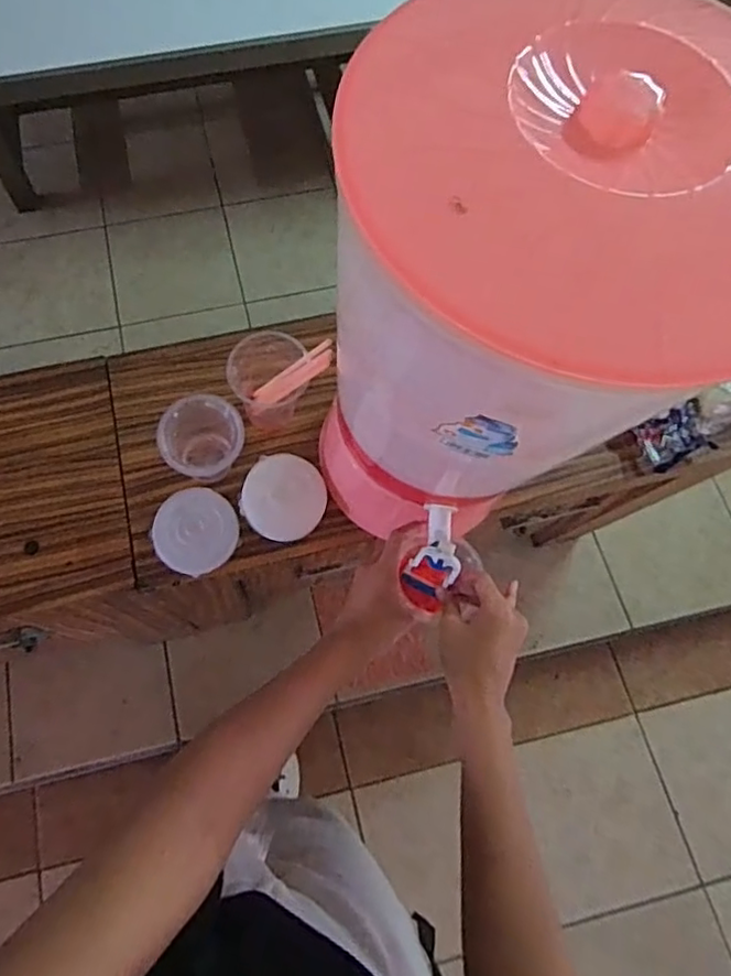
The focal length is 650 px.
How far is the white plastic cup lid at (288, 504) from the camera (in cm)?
74.3
